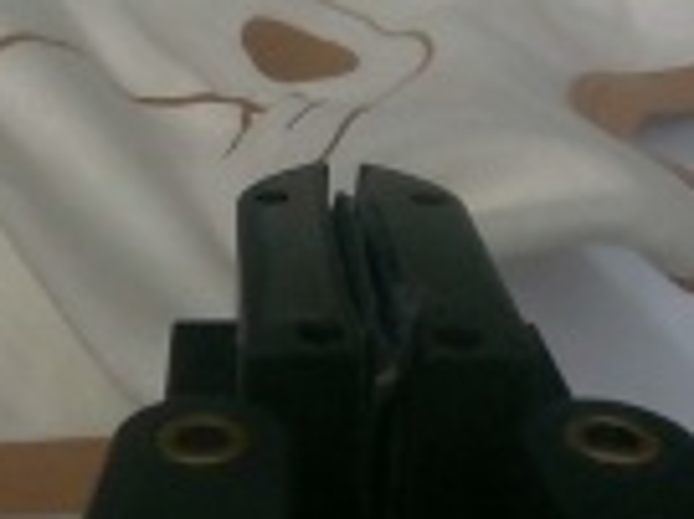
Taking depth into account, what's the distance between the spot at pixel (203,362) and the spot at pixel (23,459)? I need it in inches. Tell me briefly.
Around 4.1 in.
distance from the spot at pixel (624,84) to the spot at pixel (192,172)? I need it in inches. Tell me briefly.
Looks like 4.9 in.
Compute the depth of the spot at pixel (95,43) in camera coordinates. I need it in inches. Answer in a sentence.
The camera is 5.8 in from the spot at pixel (95,43).
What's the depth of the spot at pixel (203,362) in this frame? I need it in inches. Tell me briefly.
3.5 in or so.
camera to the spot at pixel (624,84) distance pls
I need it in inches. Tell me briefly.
Depth: 9.3 in.
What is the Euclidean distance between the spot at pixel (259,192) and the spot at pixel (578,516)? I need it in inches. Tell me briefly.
Somewhere around 2.0 in.
